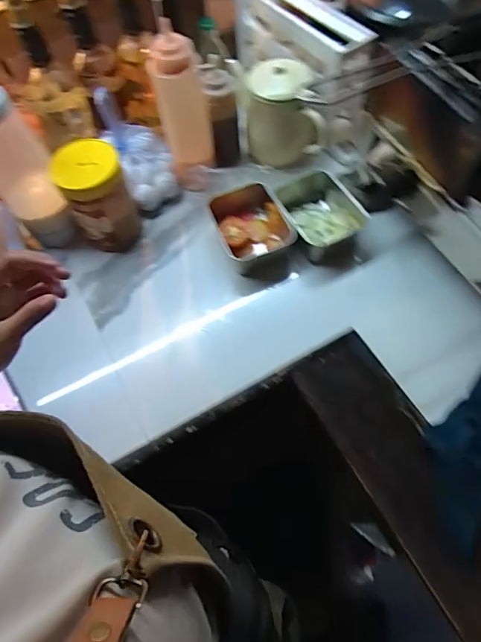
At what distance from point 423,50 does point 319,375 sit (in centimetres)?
40.3

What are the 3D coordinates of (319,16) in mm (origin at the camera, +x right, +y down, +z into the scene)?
(127, -495, 702)

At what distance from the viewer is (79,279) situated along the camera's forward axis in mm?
694

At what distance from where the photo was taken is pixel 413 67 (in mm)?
481

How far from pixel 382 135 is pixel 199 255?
12.63 inches

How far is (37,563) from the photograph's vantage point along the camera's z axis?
0.735 ft

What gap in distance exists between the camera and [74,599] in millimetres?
205

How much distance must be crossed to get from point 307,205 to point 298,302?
0.608 feet

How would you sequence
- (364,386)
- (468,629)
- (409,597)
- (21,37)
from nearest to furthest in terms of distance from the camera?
(468,629) < (364,386) < (21,37) < (409,597)

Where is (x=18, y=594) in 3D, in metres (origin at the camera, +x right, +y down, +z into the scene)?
(-0.104, 0.128, 0.202)

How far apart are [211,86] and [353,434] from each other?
556 millimetres

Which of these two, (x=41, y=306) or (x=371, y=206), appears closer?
(x=41, y=306)

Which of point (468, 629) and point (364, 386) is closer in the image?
point (468, 629)

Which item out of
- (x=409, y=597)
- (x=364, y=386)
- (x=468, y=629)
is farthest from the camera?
(x=409, y=597)

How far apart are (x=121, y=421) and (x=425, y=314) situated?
0.445 metres

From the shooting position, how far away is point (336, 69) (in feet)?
2.387

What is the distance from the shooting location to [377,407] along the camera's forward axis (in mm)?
555

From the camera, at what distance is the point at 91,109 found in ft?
2.428

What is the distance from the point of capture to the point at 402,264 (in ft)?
2.143

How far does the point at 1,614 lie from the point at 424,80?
58.9cm

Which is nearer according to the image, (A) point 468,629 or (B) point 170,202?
(A) point 468,629

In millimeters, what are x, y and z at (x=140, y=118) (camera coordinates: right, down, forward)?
(-184, -372, 794)

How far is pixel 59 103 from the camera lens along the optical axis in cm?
71.1
